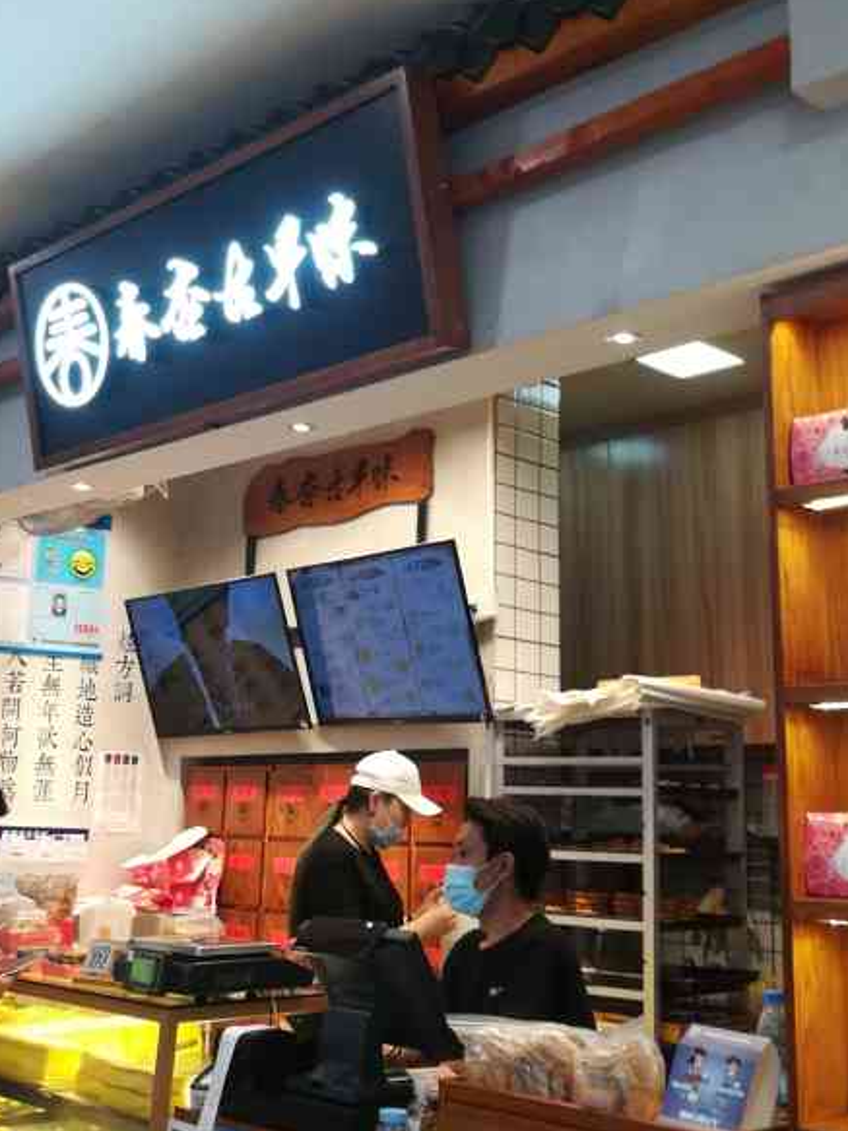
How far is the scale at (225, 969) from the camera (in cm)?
332.3
